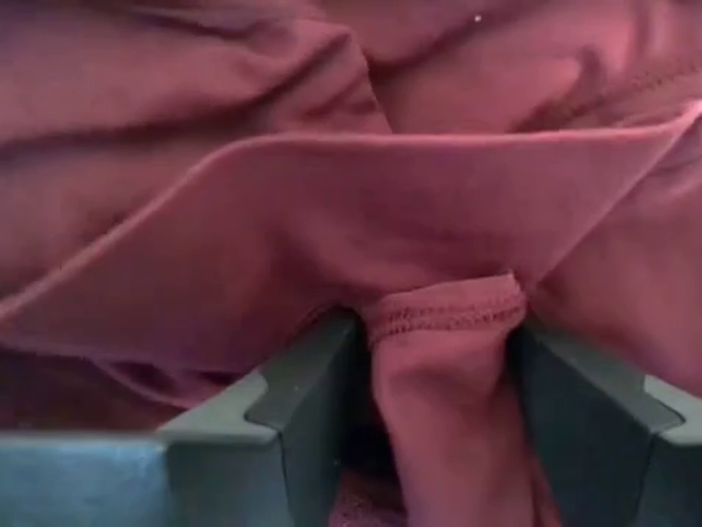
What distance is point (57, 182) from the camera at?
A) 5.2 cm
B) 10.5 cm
B) 10.5 cm

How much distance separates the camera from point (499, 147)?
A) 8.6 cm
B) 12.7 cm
A) 8.6 cm

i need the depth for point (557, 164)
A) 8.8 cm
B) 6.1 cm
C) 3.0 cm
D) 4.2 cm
A) 8.8 cm

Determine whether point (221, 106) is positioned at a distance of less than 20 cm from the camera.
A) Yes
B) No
A) Yes

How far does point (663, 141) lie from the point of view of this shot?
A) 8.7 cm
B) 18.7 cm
A) 8.7 cm

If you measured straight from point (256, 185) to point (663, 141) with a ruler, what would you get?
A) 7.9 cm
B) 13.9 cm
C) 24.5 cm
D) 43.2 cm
A) 7.9 cm

